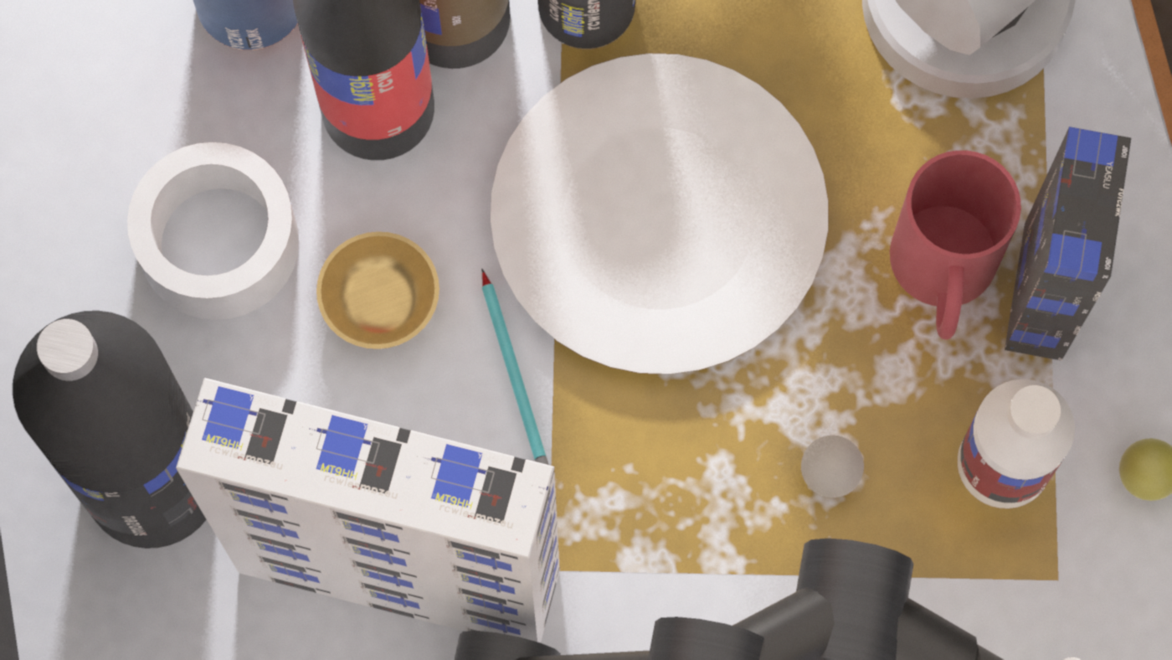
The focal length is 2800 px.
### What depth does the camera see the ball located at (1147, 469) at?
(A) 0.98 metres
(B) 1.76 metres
(B)

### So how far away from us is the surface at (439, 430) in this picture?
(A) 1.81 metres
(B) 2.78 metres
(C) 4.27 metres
(A)

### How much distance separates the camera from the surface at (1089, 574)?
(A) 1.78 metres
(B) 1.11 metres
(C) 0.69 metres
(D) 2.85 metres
(A)

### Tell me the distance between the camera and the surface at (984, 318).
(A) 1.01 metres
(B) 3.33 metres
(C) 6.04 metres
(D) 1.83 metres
(D)

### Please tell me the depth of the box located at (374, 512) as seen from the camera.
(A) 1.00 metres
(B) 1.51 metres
(B)

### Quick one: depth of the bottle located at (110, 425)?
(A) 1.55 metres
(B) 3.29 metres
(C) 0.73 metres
(A)

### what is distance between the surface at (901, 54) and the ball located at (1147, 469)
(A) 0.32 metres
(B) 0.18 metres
(A)

